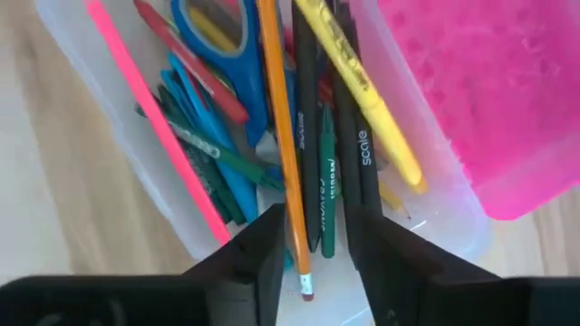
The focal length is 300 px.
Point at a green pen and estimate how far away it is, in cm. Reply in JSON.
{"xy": [326, 185], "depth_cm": 15.4}
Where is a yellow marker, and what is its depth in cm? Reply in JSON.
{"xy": [358, 91], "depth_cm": 13.6}
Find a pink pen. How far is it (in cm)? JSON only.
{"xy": [159, 128], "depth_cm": 14.3}
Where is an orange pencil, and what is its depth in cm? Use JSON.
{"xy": [283, 154], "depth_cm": 14.6}
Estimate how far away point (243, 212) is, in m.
0.160
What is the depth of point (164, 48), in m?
0.160
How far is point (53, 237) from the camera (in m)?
0.167
